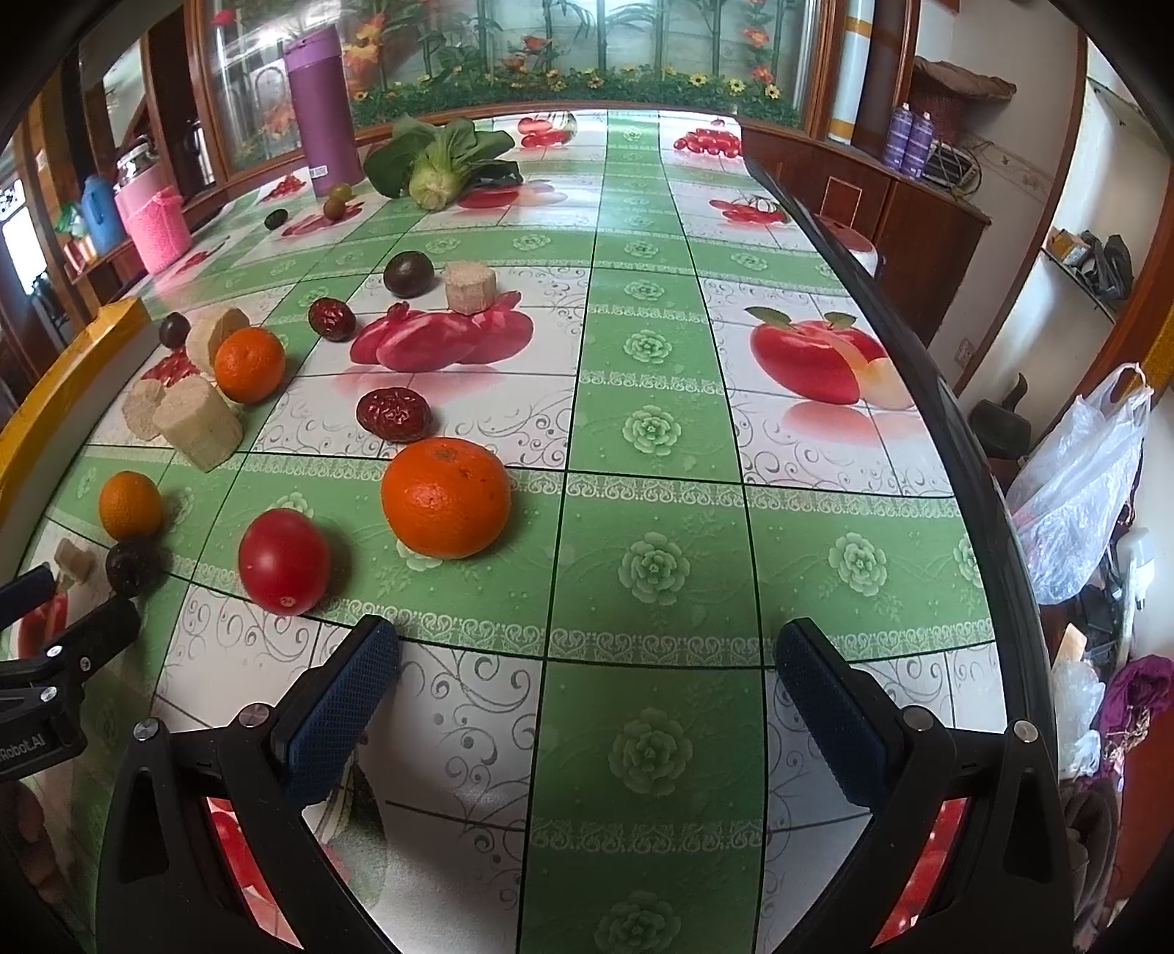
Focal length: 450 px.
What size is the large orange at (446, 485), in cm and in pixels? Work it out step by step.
Physical size ≈ 3.2 cm
Endpoints: (439, 558), (452, 438)
Size in the image = √((452 − 439)² + (558 − 438)²) = 121 px
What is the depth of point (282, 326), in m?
0.203
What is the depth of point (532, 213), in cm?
27.7
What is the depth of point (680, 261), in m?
0.232
